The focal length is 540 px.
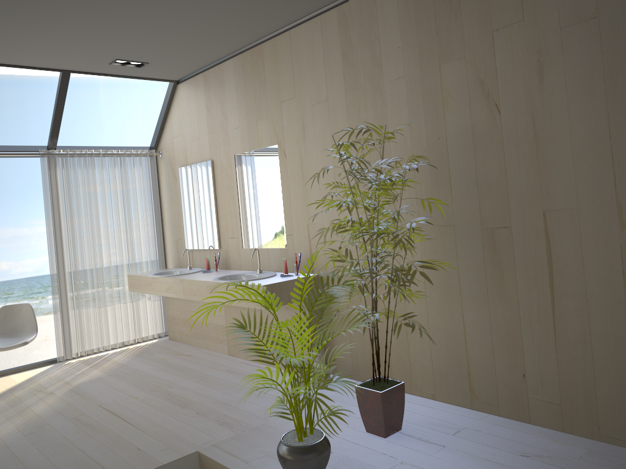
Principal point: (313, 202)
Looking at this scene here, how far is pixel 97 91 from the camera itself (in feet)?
50.0

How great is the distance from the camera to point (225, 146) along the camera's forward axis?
5088 millimetres

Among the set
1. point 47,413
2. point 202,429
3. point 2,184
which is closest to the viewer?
point 202,429

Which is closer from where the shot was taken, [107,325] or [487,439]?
[487,439]

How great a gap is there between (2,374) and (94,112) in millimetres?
11459

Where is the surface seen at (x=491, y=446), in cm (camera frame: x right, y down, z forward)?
(91, 125, 276)

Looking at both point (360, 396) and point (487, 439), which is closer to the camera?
point (487, 439)

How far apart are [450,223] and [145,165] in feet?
12.6

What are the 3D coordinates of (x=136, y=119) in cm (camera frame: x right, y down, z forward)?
(-510, -239, 1564)

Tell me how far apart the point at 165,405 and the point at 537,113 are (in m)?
3.07

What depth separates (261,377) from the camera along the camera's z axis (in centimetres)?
243

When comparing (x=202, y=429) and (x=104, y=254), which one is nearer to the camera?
(x=202, y=429)

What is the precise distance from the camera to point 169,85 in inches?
226

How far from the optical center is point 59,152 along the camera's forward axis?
5373 mm

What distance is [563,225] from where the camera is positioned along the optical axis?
2.77 meters

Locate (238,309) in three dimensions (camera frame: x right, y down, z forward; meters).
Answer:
(-0.67, 0.97, 4.85)

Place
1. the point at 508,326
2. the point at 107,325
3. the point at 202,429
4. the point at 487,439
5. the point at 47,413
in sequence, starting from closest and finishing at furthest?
the point at 487,439 → the point at 508,326 → the point at 202,429 → the point at 47,413 → the point at 107,325

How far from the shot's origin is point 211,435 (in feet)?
10.6

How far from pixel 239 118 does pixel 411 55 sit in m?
1.96

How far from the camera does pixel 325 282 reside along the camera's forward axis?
4.16 m

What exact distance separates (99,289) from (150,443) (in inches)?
108

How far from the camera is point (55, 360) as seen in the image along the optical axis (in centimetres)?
532

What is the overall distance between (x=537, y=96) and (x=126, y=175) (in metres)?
4.36
